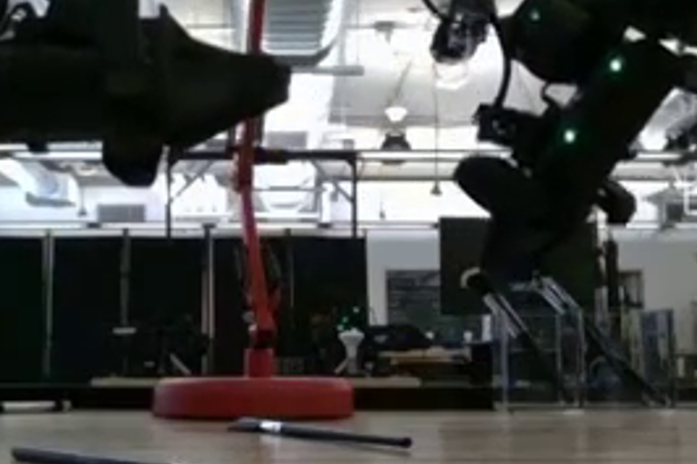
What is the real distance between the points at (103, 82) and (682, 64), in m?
0.404
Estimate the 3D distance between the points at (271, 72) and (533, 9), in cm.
29.1
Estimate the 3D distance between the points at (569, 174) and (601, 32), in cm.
10.4
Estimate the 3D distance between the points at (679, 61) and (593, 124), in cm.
6.8
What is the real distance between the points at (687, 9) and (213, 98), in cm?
33.5
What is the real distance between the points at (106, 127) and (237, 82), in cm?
7.3
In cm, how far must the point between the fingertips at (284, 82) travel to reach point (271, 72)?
1.9
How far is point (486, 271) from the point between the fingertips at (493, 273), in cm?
2.1
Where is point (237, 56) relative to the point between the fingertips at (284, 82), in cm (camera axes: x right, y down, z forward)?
-2.6, -0.9, -2.3
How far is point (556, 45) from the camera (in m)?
0.636
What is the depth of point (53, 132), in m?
0.457
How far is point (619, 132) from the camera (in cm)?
61.6
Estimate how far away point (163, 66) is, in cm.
42.9
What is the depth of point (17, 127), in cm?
44.2
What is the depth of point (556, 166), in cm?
63.7
